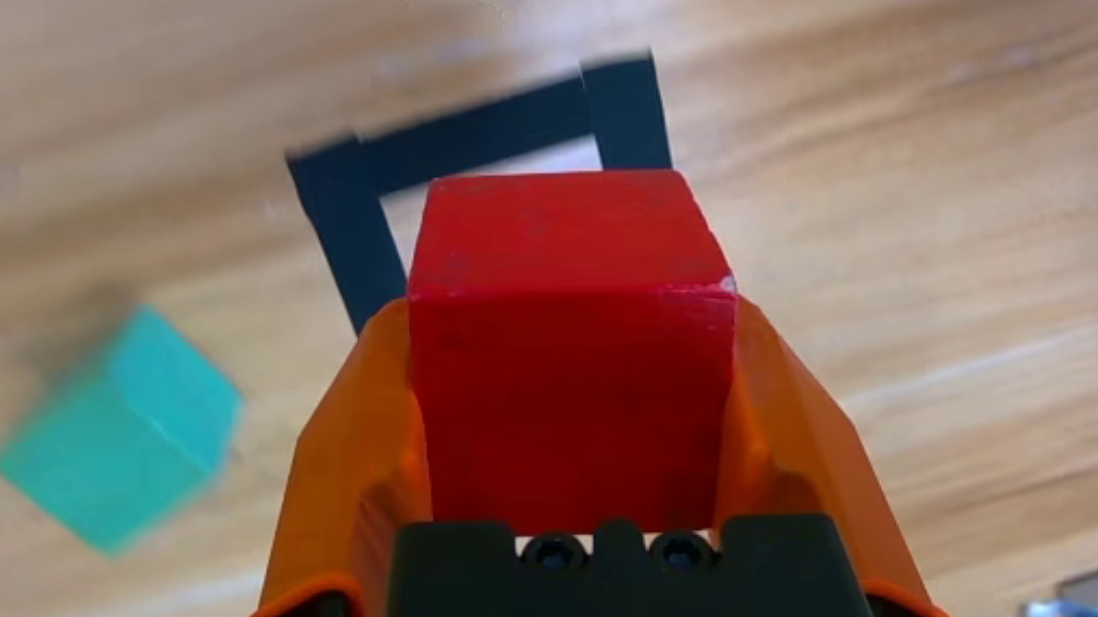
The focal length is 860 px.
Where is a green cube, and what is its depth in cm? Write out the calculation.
Pixel: (126, 442)
Edges: (54, 513), (207, 360)
Size in pixels = sqrt((207 - 54)^2 + (513 - 360)^2) = 216 px
Physical size ≈ 5.5 cm
Depth = focal length * physical size / size in pixels = 860 * 5.5 / 216 = 21.9 cm
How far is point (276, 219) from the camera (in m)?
0.235
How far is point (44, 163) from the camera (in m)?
0.222
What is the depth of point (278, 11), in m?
0.214
